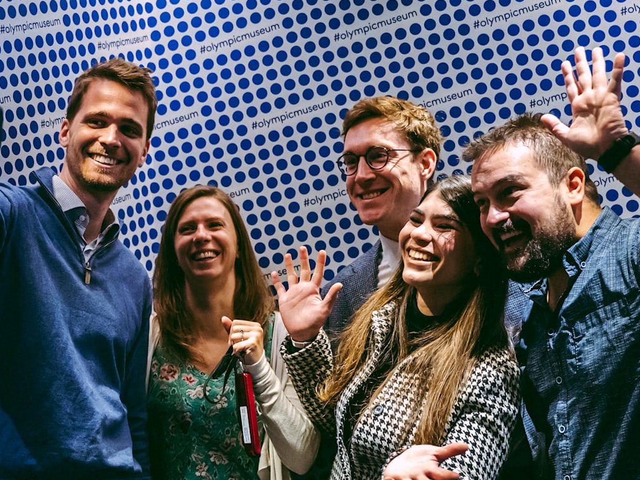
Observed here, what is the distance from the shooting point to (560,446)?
246cm

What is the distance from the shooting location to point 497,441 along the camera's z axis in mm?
2593

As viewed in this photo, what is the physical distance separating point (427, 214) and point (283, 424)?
33.7 inches

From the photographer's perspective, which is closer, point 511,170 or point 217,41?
point 511,170

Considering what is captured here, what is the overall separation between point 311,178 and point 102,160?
1.08 meters

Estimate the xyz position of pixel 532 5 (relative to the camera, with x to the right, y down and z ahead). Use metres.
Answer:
(0.91, -1.00, 3.89)

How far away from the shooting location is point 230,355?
3.31 m

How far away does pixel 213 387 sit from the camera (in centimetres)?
325

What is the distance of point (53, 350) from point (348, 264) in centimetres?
142

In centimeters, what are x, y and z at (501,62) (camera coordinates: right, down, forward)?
(77, -76, 389)

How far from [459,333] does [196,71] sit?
1.97 metres

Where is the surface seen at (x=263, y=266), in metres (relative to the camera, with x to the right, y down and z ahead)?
(-0.25, 0.12, 3.96)

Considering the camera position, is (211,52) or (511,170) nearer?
(511,170)

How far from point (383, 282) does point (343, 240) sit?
0.58 meters

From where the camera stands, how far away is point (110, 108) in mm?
3221

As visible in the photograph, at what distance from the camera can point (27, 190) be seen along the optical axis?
307 cm

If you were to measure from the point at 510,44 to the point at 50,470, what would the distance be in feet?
8.24

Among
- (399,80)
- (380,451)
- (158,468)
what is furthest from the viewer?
(399,80)

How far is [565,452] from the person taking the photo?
8.02 feet

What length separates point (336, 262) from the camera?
3.93 m

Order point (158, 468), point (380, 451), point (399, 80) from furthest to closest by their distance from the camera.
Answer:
point (399, 80) → point (158, 468) → point (380, 451)

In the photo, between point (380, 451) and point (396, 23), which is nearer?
point (380, 451)

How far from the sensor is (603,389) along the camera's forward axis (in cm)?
239
